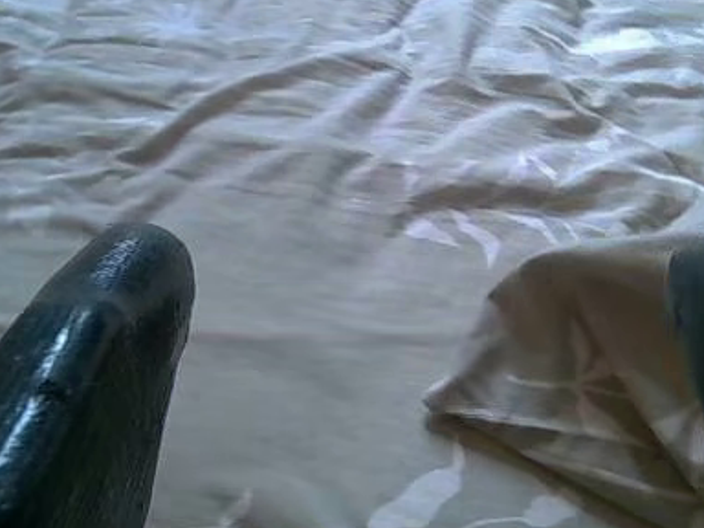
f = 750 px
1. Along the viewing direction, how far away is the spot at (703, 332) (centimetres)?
9.3 centimetres
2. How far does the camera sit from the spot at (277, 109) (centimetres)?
53.9 centimetres
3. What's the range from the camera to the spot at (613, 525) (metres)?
0.355 metres
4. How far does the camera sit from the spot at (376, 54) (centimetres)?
57.9 centimetres
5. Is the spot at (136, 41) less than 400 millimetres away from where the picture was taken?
no
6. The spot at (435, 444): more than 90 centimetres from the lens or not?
no
